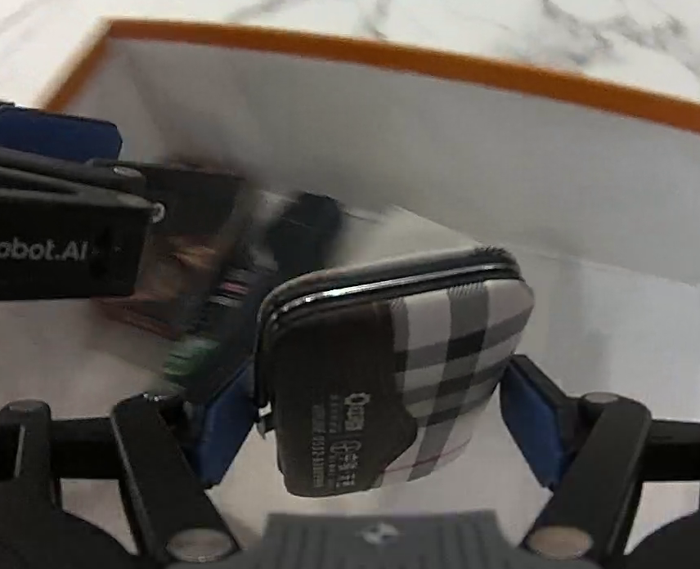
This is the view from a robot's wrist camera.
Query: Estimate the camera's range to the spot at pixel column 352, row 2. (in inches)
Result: 16.0 in
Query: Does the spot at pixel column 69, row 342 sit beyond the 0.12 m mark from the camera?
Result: yes
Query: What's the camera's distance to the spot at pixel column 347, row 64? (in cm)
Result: 22.2 cm
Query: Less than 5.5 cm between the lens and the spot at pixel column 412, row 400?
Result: no
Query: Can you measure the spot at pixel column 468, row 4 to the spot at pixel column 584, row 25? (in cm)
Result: 8.4 cm
